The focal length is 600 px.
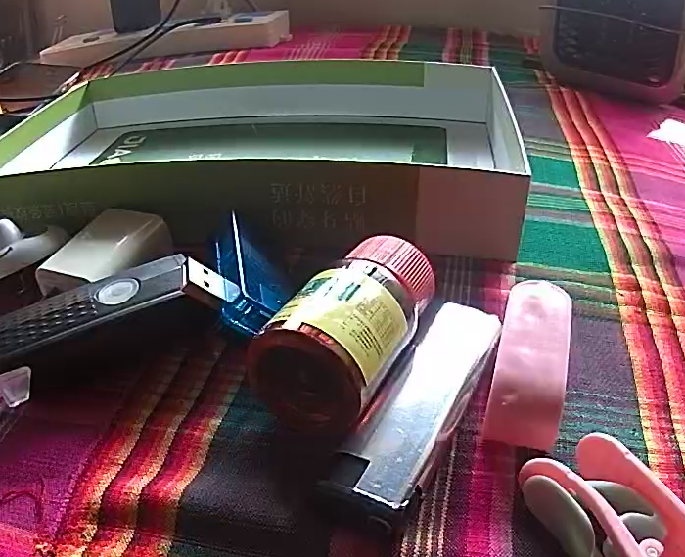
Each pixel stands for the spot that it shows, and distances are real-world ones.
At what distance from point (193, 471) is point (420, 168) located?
0.120 metres

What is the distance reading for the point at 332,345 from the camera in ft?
0.436

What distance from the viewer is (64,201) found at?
223 millimetres

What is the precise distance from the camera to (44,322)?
158mm

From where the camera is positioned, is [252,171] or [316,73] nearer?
[252,171]

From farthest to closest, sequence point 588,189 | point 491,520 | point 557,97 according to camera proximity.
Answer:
point 557,97
point 588,189
point 491,520

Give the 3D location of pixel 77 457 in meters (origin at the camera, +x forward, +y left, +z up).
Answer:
(0.144, 0.071, -0.044)

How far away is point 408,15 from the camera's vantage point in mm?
615

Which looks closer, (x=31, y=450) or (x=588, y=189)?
(x=31, y=450)

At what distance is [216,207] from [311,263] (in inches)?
1.63

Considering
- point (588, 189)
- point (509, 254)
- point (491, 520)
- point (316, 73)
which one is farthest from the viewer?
point (316, 73)

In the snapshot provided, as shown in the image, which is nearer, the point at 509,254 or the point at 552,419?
the point at 552,419

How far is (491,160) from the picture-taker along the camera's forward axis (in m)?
0.290

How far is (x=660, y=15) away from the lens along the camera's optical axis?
14.71 inches

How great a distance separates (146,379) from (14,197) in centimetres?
11.8

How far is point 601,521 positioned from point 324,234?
0.466 feet

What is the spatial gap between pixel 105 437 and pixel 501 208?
0.477 feet

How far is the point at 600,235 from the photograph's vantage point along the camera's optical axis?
9.16 inches

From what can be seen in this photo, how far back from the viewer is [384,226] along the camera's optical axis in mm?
214

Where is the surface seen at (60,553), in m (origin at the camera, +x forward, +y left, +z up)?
(0.119, 0.067, -0.061)

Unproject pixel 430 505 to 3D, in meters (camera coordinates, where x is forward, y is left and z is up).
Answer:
(0.130, -0.020, -0.052)

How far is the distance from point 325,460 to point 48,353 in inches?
3.24

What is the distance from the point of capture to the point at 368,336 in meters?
0.140
